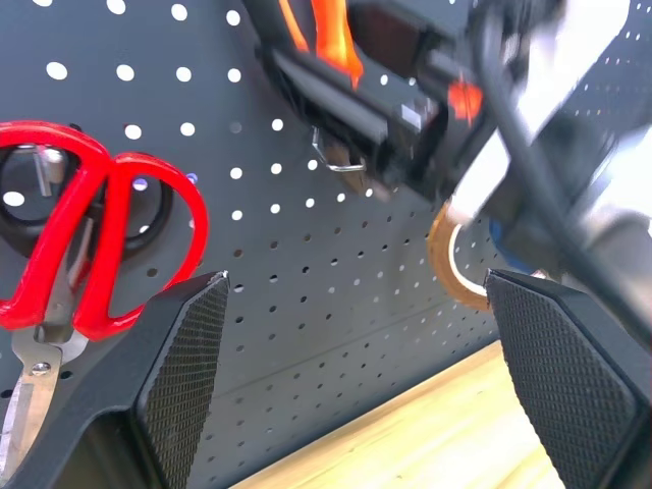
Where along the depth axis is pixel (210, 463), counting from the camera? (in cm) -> 29.9 centimetres
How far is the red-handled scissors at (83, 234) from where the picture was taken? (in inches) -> 6.2 inches
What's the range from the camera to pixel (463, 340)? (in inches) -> 17.6 inches
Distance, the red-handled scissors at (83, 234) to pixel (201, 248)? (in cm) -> 4.7 centimetres
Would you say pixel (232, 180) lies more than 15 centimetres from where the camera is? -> yes
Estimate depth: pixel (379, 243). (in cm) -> 29.2 centimetres
